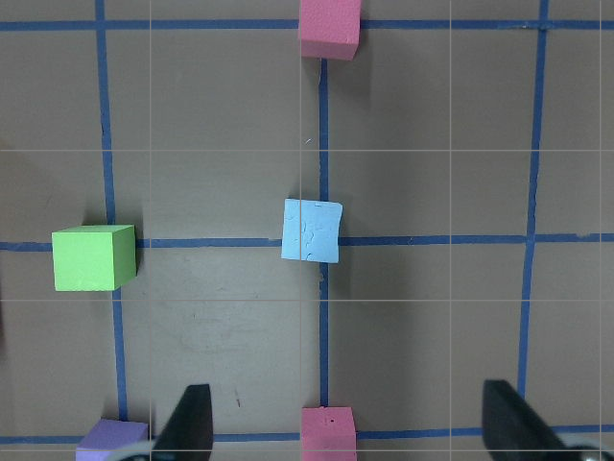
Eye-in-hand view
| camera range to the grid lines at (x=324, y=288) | 52 cm. |
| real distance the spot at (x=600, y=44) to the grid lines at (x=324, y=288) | 41 cm. |
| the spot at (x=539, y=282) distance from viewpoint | 52 cm. |
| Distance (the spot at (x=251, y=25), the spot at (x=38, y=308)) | 40 cm. |
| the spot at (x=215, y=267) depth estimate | 51 cm. |
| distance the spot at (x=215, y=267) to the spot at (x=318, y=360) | 16 cm. |
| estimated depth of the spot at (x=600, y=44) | 49 cm. |
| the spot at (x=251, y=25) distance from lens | 48 cm. |
